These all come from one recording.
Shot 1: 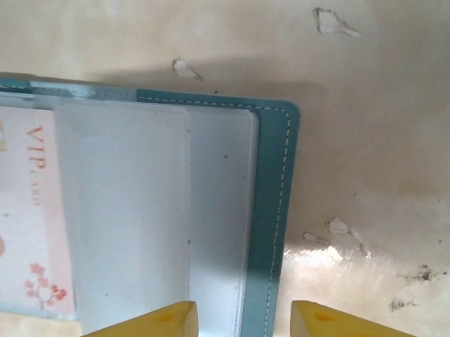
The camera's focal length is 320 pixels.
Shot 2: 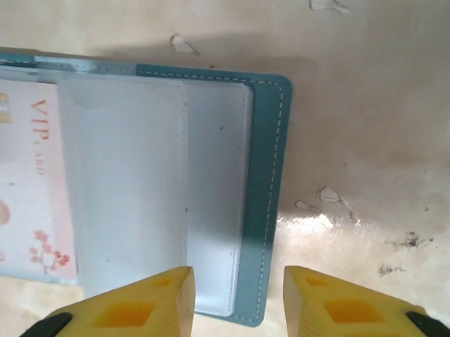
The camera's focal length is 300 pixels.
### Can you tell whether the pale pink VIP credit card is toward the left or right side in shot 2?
Left.

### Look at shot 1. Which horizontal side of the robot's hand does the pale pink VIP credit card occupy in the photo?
Left.

